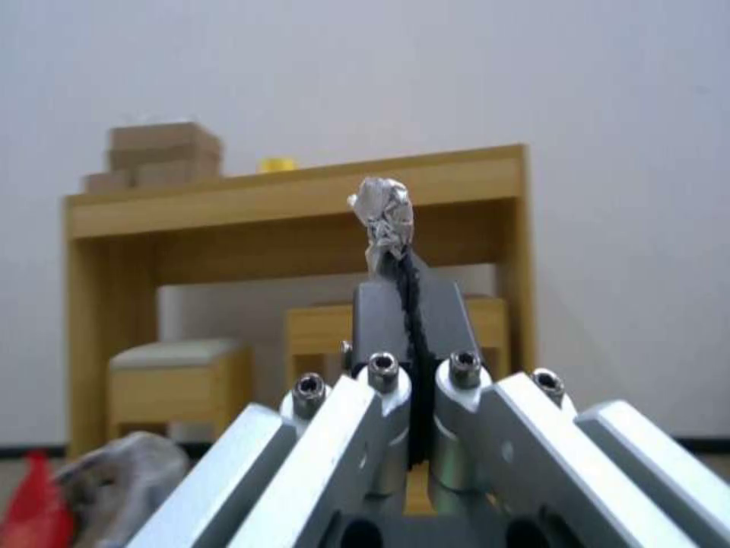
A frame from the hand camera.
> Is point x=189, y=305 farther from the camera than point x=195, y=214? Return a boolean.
true
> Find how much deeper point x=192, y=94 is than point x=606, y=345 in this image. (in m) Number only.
0.22
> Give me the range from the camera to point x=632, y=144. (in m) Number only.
1.34
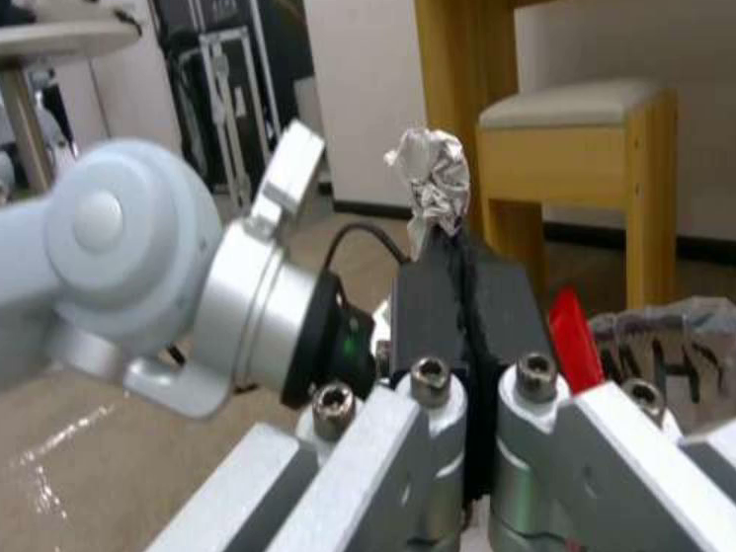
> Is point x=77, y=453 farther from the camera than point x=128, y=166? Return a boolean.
true
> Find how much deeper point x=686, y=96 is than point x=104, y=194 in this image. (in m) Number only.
0.92
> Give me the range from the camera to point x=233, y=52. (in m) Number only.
2.53
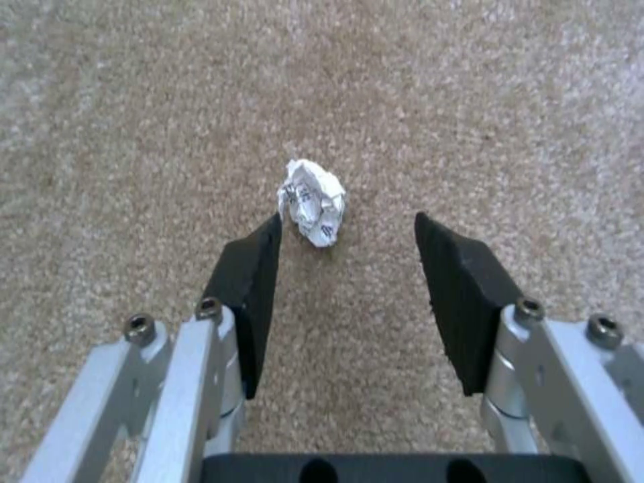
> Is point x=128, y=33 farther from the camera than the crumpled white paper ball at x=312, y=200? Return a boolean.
true
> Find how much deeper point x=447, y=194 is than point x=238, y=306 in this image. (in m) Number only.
0.08
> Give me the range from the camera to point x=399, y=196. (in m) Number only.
0.16
